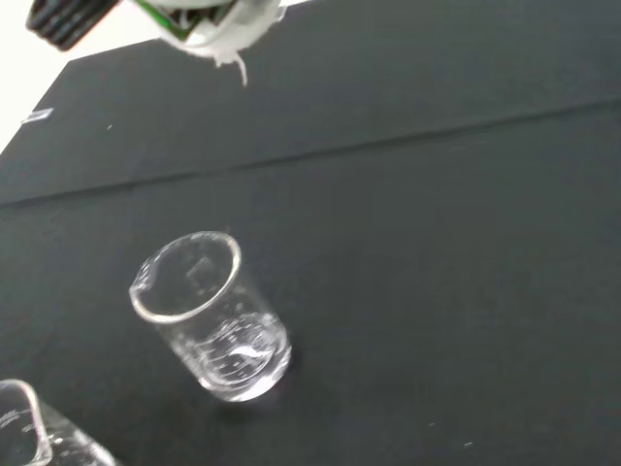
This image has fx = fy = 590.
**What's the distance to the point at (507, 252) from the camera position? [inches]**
15.9

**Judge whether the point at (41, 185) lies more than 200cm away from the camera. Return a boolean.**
False

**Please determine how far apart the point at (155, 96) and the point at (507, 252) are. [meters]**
0.492

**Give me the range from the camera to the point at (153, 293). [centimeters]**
36.1

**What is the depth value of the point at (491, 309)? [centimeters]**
37.8

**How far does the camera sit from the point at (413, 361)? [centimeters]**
36.9

